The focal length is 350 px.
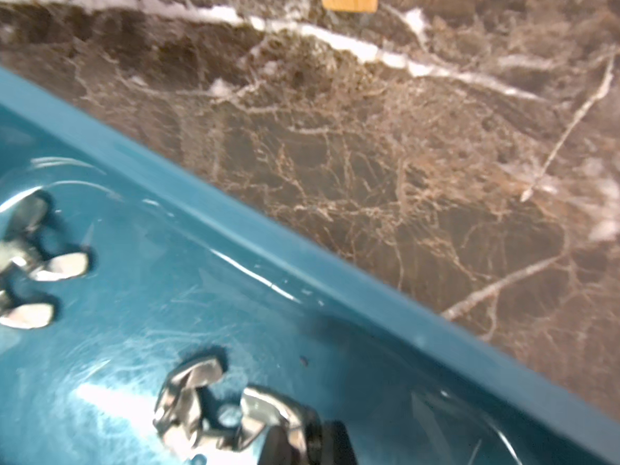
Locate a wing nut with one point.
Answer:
(270, 414)

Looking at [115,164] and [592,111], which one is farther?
[592,111]

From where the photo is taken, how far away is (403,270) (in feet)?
0.402

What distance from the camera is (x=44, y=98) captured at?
0.202 ft

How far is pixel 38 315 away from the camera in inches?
4.79

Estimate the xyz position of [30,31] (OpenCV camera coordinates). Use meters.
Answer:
(-0.108, -0.072, 0.134)

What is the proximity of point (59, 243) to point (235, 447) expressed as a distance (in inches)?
3.69

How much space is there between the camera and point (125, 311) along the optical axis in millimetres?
124

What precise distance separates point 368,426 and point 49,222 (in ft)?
0.436

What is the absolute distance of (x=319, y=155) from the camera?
0.413ft

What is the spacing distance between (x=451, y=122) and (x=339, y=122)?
0.125 feet

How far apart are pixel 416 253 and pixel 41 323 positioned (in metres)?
0.135

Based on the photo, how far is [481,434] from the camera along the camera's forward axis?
11.4 cm

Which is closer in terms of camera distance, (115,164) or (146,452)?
(115,164)

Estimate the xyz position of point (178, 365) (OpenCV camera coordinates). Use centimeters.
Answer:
(-4.7, 4.4, 12.2)

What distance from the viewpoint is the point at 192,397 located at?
117 mm

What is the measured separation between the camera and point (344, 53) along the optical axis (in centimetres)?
12.7
